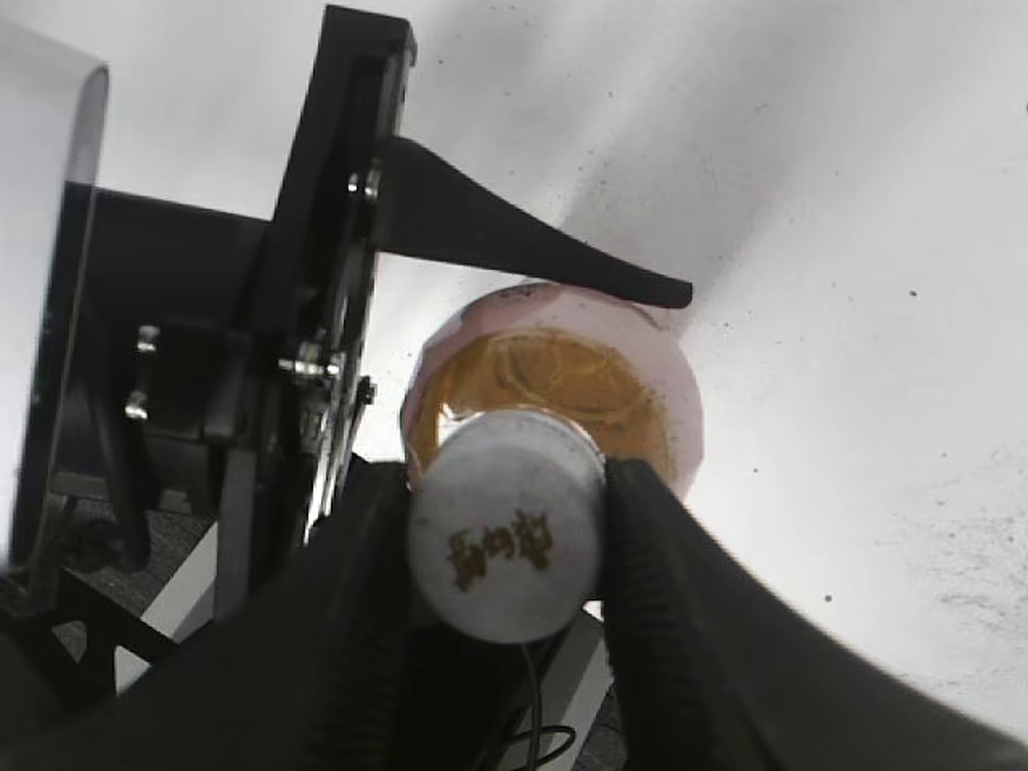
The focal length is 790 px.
* **the cap grip opening:** 2.6 cm
* **the cap depth estimate:** 10.6 cm
